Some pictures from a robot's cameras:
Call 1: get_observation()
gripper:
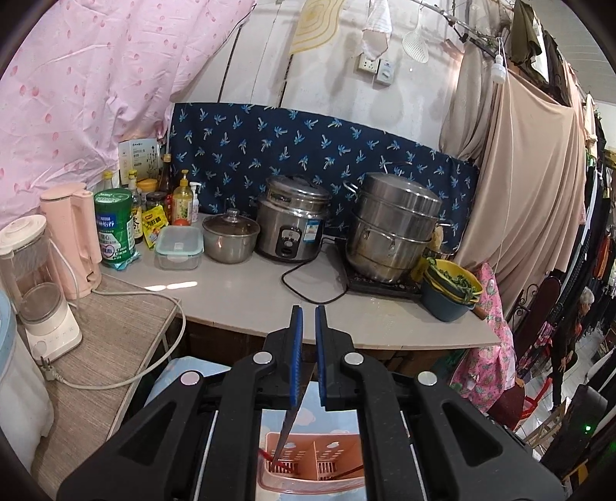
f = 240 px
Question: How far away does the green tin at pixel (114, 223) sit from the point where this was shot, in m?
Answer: approx. 0.457 metres

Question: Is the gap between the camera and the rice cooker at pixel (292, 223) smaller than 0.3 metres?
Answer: no

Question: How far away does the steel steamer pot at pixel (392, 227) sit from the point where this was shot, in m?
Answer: approx. 0.654 metres

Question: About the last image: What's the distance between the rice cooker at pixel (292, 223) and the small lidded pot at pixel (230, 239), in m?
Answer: approx. 0.193 metres

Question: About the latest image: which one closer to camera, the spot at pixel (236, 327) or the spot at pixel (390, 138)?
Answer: the spot at pixel (236, 327)

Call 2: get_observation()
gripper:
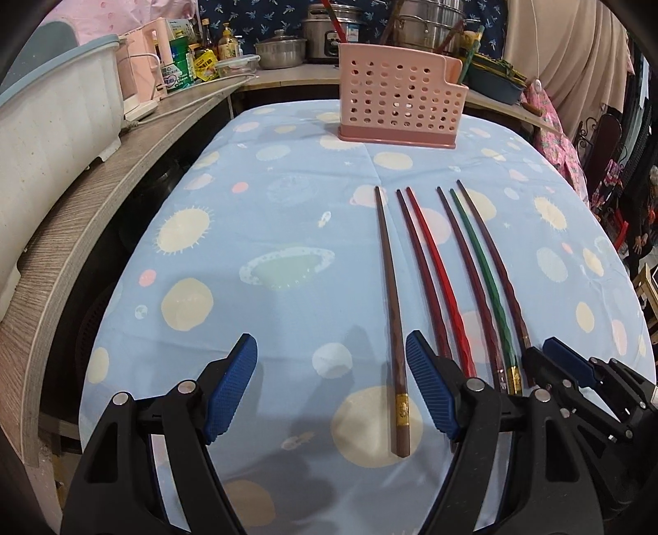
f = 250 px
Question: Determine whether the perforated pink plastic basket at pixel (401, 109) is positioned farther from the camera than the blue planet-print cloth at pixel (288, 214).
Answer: yes

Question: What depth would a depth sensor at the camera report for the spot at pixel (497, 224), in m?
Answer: approx. 0.223 metres

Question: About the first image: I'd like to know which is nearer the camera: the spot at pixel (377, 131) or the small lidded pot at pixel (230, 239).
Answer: the small lidded pot at pixel (230, 239)

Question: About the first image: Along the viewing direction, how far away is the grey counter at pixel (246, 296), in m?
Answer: approx. 0.595 metres

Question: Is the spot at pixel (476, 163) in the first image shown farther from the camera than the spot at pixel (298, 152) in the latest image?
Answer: yes

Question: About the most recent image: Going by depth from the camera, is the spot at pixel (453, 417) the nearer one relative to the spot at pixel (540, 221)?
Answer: yes

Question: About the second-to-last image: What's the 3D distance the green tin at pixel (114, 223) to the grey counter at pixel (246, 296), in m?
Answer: approx. 0.415 metres

